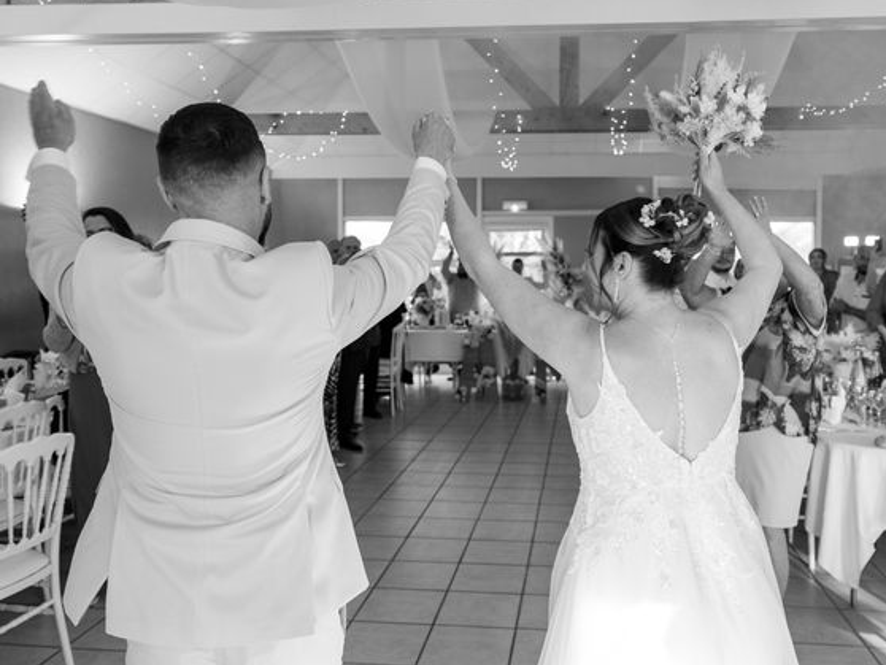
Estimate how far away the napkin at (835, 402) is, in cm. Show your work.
Endpoints: (839, 382), (829, 426)
Physical size ≈ 20.1 cm
Apparent size = √((839 − 829)² + (426 − 382)²) = 45 px
Focal length ≈ 860 px
Distance from the camera = focal length × physical size / apparent size = 860 × 20.1 / 45 = 384.1 cm
